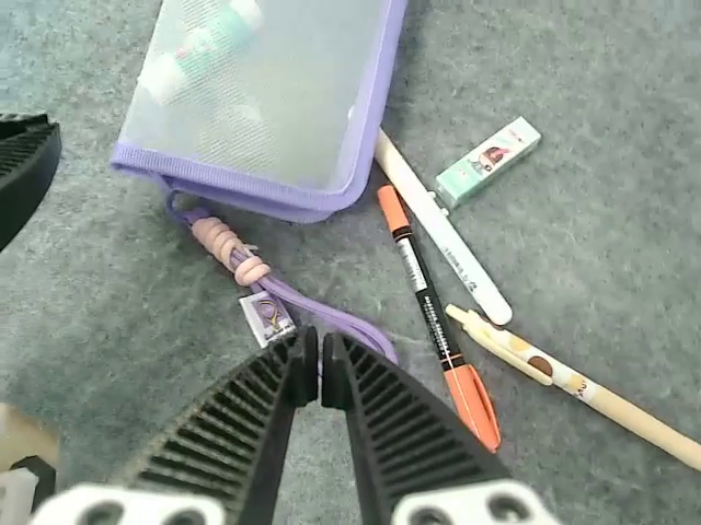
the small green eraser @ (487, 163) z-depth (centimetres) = 26.6
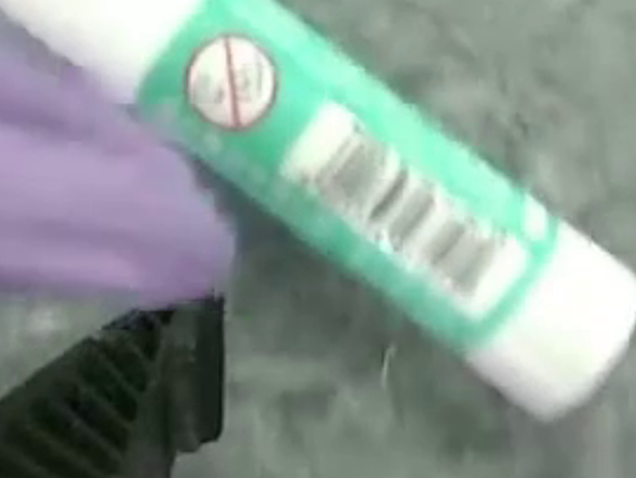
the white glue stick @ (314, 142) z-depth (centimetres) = 11.4
